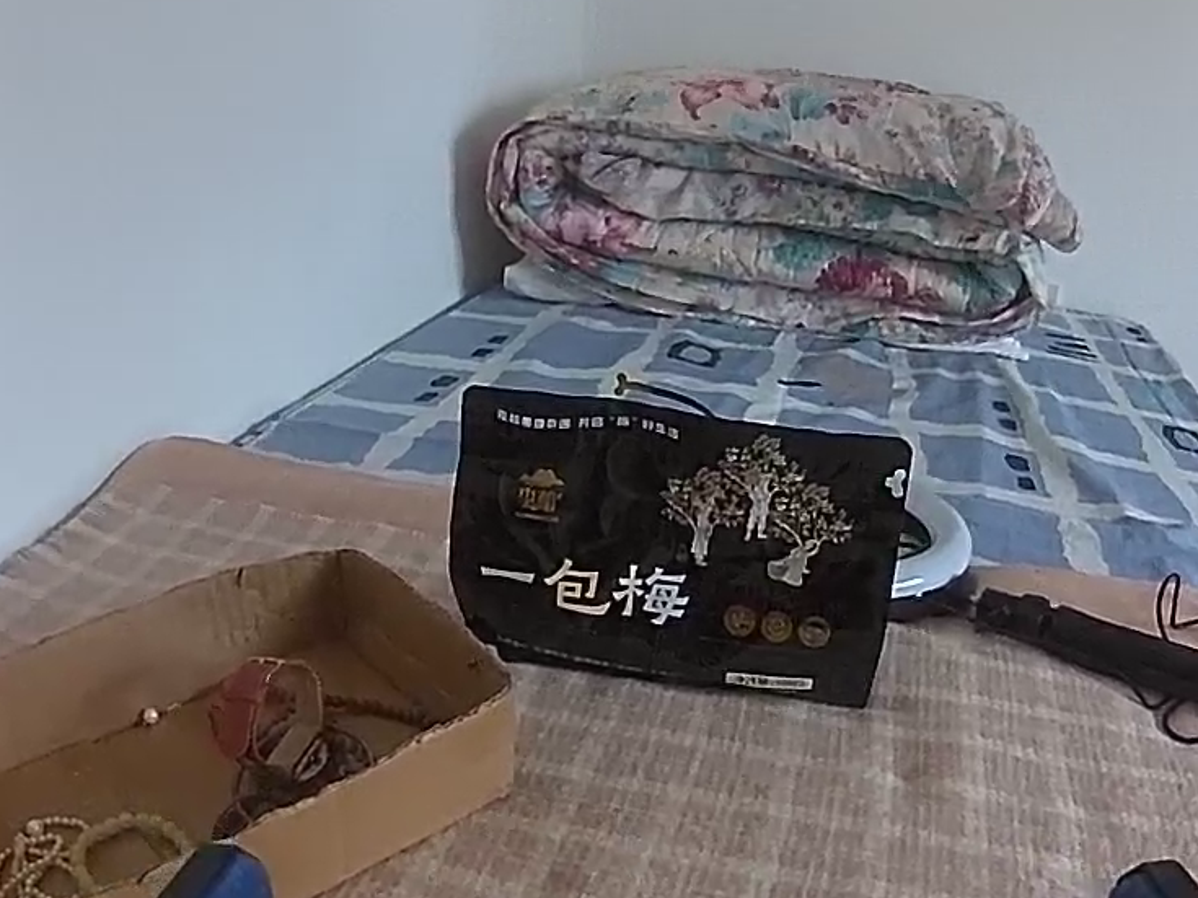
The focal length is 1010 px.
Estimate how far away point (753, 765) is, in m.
0.50
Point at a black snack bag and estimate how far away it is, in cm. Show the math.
Location: (656, 541)
Endpoints: (451, 515), (892, 573)
Size in pixels = sqrt((892 - 451)^2 + (573 - 515)^2) = 445 px
Actual size ≈ 23.7 cm
Depth = focal length * actual size / size in pixels = 1010 * 23.7 / 445 = 53.8 cm
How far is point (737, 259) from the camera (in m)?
1.24
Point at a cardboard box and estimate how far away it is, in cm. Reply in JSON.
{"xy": [39, 734], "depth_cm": 42.4}
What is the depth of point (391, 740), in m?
0.48
